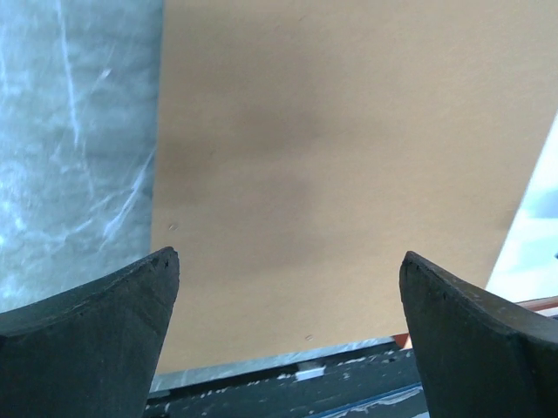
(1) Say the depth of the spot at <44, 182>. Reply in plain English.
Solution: The spot at <44, 182> appears at a camera distance of 18.2 cm.
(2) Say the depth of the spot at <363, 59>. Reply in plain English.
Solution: The spot at <363, 59> appears at a camera distance of 20.8 cm.
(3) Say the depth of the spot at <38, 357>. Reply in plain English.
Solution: The spot at <38, 357> appears at a camera distance of 7.3 cm.
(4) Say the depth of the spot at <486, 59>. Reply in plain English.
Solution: The spot at <486, 59> appears at a camera distance of 23.9 cm.
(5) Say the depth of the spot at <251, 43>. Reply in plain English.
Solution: The spot at <251, 43> appears at a camera distance of 19.4 cm.
